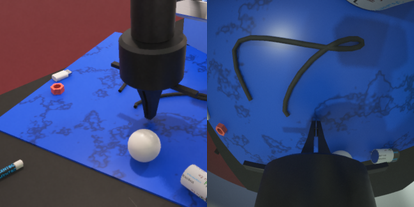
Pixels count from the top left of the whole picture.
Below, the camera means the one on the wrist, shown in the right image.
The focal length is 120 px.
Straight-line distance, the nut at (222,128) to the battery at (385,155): 10.8 inches.
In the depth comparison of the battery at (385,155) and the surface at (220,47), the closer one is the surface at (220,47).
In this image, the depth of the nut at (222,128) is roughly 6.4 inches.
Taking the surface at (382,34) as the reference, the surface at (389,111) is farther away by 1.8 inches.
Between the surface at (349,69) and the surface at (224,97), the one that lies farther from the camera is the surface at (224,97).
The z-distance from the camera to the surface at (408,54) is 3.8 inches.
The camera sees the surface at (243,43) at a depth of 4.1 inches.
